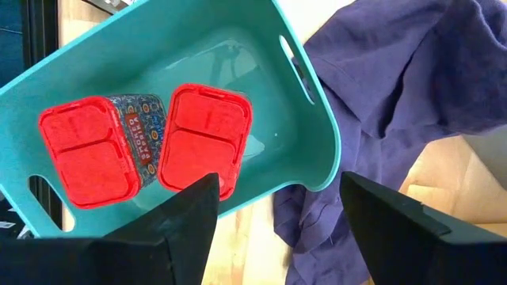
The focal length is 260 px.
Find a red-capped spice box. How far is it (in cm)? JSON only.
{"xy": [208, 125], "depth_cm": 14.7}
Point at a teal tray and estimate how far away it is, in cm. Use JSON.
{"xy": [173, 43], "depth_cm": 19.8}
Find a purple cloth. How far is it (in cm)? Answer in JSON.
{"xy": [407, 55], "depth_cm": 16.0}
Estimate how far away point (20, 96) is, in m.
0.16
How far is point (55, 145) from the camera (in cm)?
15.4
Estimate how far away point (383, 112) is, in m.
0.18
